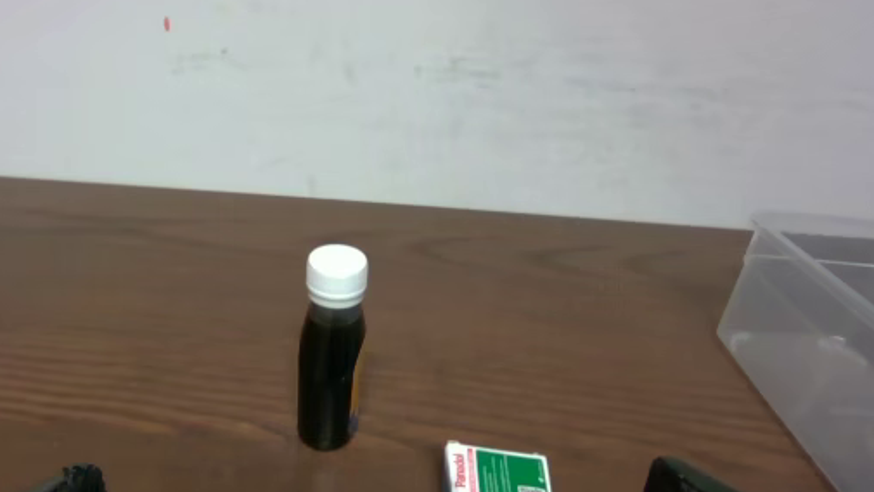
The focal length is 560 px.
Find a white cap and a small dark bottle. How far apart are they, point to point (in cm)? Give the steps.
White cap: at (336, 262), depth ≈ 27.1 cm
Small dark bottle: at (333, 333), depth ≈ 28.0 cm
Gap in the image plane ≈ 3.5 cm
Depth gap = 28.0 − 27.1 = 0.9 cm
Straight-line distance = √(gap in the image plane² + depth gap²) = √(3.5² + 0.9²) = 3.6 cm
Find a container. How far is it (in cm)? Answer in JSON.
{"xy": [817, 316], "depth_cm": 33.8}
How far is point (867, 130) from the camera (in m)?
0.560
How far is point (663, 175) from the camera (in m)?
0.594
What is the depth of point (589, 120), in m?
0.566
